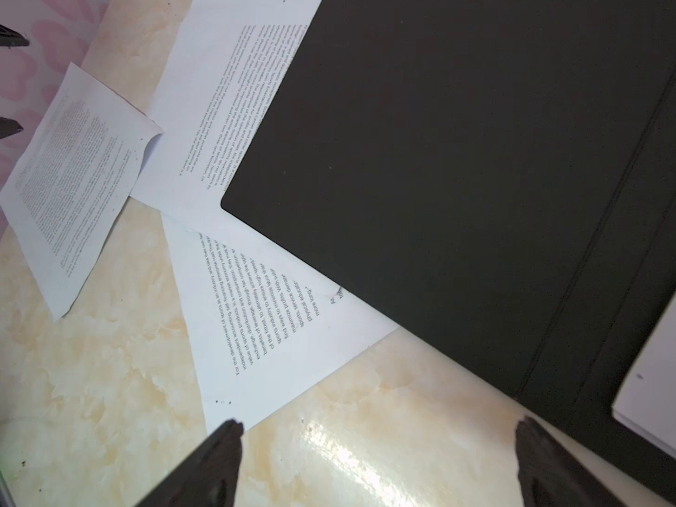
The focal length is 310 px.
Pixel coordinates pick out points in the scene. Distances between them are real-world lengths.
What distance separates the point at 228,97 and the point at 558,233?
0.904 feet

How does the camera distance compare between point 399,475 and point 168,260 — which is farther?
point 168,260

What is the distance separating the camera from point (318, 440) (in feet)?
0.58

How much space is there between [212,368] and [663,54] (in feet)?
0.98

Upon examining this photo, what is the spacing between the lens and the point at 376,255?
0.587 ft

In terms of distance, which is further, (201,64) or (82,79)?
(82,79)

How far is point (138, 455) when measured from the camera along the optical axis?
24.5 cm

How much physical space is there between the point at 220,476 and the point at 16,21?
66.4 centimetres

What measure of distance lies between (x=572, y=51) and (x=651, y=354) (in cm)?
14.0

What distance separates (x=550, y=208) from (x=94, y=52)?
1.885ft

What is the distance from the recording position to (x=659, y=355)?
10.5cm

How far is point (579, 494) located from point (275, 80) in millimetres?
287

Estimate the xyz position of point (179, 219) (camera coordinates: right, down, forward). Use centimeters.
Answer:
(-13.0, -2.7, 28.2)

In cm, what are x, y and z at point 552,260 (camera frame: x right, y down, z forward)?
(9.9, 0.3, 13.2)

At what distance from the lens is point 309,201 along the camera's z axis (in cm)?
21.2

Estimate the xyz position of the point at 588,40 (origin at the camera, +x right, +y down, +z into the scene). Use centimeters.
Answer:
(12.7, -10.1, 14.4)

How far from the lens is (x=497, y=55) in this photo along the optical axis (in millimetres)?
167

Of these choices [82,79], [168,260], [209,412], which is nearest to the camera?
[209,412]

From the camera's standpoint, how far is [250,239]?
23.4 cm

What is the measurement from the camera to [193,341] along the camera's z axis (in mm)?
242

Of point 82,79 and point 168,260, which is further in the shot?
point 82,79

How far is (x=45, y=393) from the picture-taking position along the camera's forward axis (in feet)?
1.08

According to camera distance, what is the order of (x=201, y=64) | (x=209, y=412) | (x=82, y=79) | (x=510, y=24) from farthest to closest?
1. (x=82, y=79)
2. (x=201, y=64)
3. (x=209, y=412)
4. (x=510, y=24)
